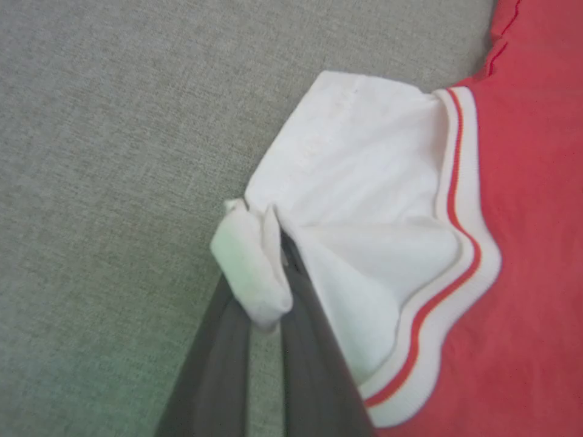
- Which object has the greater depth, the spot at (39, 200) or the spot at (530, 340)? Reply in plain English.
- It would be the spot at (530, 340).
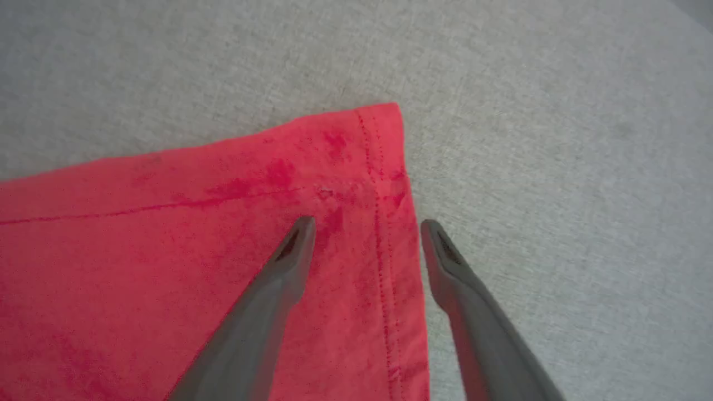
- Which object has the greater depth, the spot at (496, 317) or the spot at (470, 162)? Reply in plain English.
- It would be the spot at (470, 162).
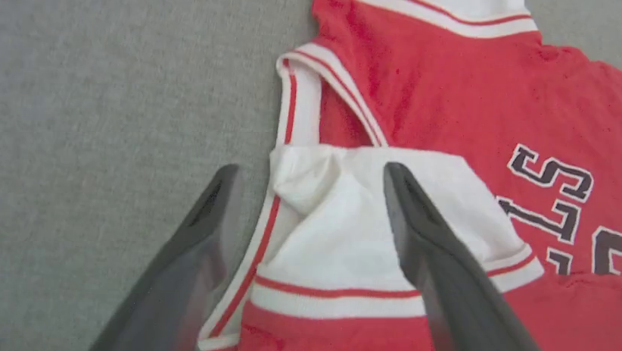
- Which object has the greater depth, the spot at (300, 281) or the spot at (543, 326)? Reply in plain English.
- It would be the spot at (543, 326).
